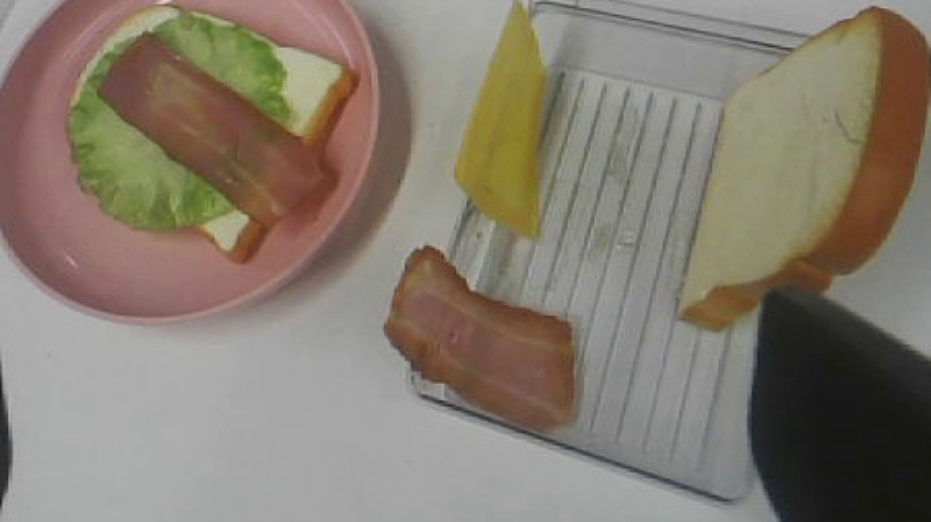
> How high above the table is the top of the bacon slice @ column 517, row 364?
It reaches 84 mm.
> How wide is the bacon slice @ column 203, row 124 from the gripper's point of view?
Roughly 43 mm.
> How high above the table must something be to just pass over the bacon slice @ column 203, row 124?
It reaches 35 mm.
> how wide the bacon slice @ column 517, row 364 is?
About 45 mm across.
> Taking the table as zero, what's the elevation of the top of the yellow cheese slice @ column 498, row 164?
Its top is 70 mm up.
